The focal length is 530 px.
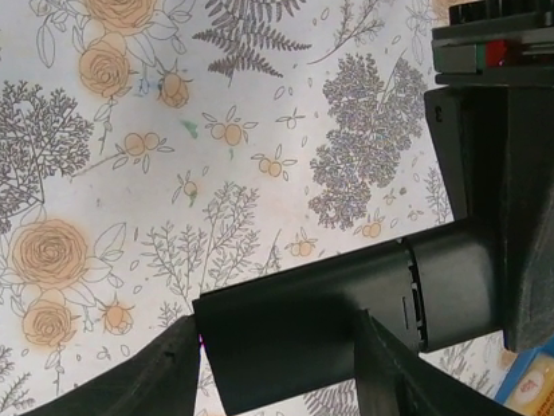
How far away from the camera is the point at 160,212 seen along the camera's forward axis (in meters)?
0.319

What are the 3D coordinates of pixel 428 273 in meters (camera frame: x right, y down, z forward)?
(0.043, 0.019, 0.149)

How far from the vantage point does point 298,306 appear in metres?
0.144

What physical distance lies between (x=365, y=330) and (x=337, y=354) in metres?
0.024

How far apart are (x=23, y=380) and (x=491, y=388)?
403 millimetres

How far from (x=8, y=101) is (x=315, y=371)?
221 mm

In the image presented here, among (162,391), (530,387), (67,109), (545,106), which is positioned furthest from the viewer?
(530,387)

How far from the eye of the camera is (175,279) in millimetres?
329

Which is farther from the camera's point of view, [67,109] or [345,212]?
[345,212]

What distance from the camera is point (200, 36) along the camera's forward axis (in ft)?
1.036

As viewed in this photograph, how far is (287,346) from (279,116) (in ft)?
0.731

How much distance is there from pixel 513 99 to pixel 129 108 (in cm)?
22.4

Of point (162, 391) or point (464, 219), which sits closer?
point (162, 391)

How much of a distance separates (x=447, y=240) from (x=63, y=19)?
0.233 m

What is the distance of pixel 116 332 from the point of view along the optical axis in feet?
1.039

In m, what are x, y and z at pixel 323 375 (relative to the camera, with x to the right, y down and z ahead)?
(0.014, 0.048, 0.148)

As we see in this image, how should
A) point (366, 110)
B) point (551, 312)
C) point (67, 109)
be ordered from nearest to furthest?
point (551, 312), point (67, 109), point (366, 110)

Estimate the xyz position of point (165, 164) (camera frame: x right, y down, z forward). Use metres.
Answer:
(-0.066, -0.025, 0.317)

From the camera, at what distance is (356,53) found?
0.364 metres

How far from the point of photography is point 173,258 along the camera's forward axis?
32.7 centimetres

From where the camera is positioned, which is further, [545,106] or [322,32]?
[322,32]

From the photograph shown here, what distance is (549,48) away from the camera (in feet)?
0.415

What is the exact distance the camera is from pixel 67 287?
0.301m
